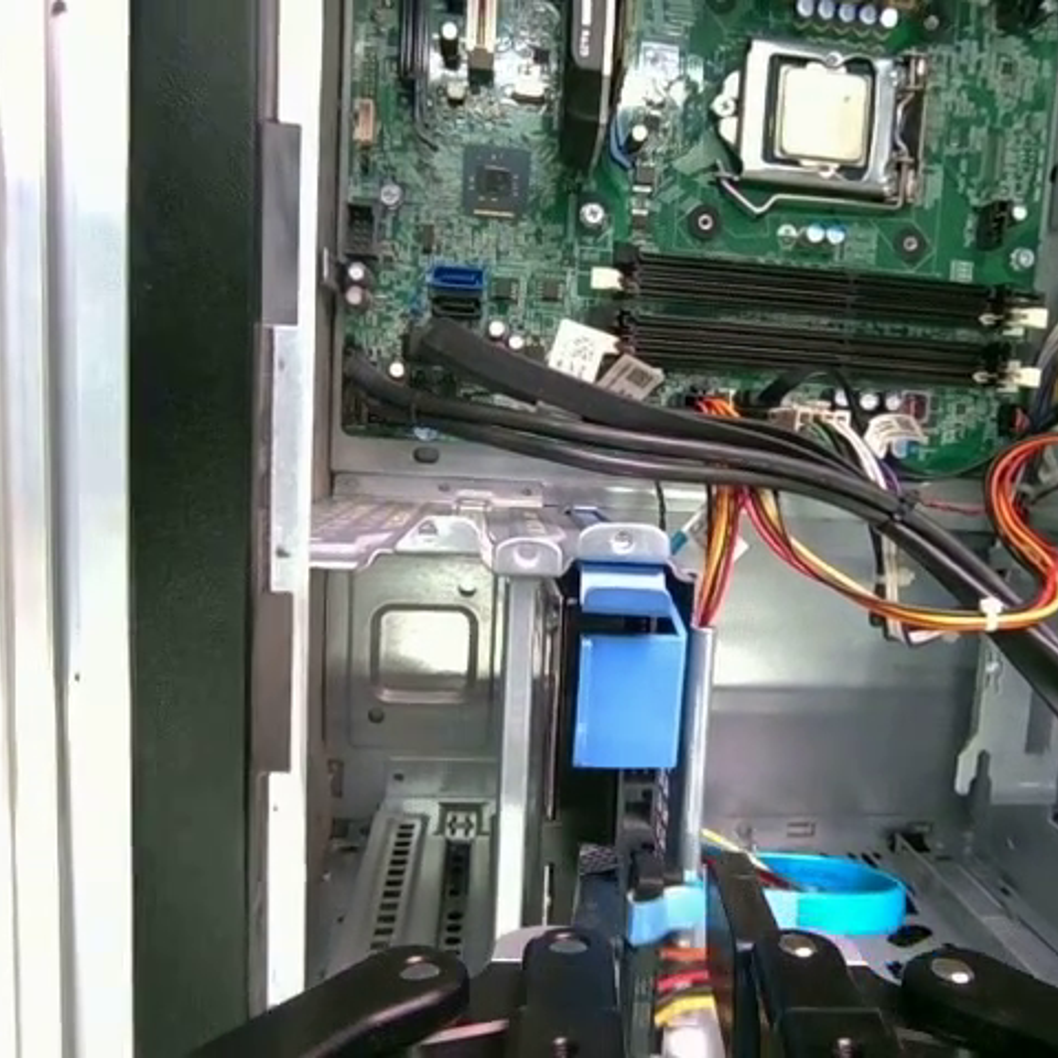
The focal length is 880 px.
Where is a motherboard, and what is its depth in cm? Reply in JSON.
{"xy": [739, 199], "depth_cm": 29.5}
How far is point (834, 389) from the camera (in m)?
0.306
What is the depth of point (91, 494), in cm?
14.1
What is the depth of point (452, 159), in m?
0.285
